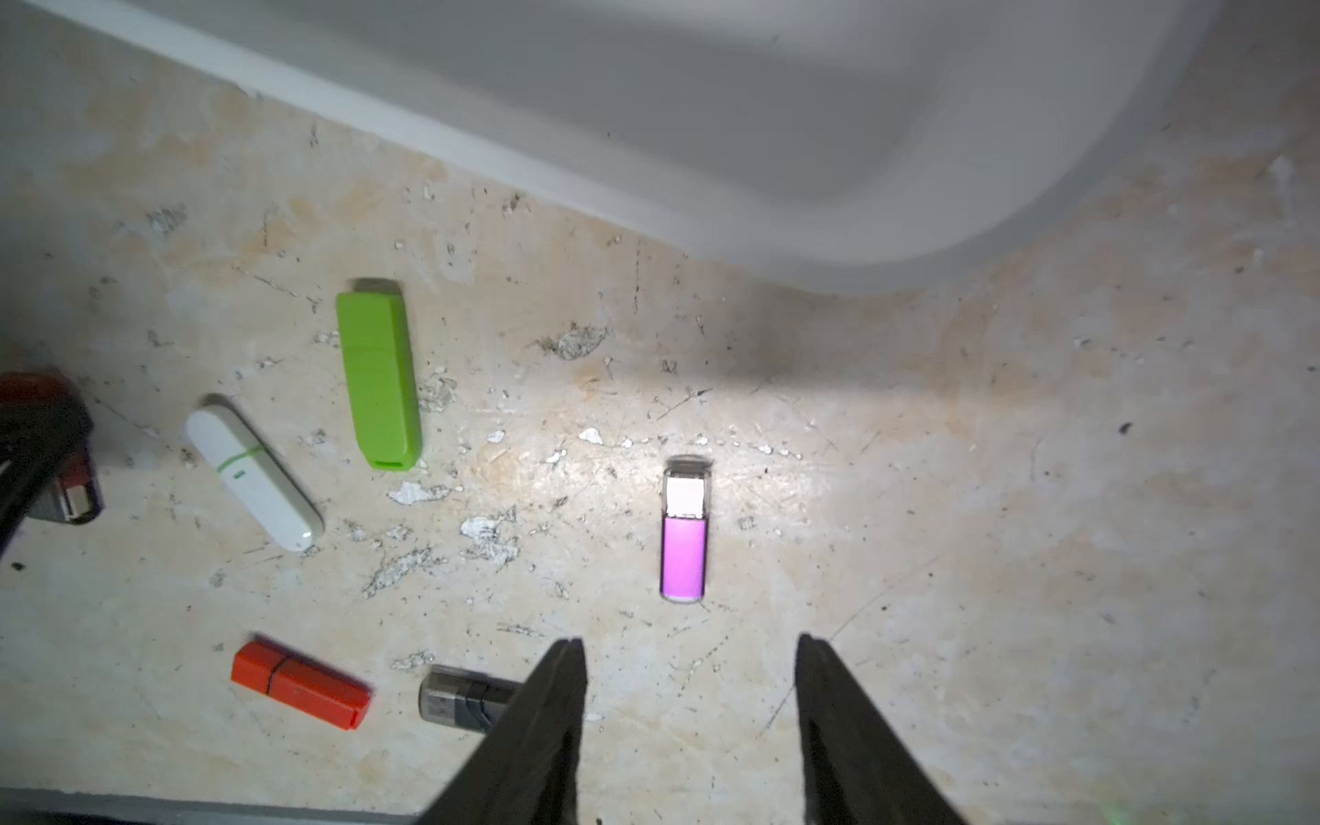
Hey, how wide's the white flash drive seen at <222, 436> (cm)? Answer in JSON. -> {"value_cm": 1.8}
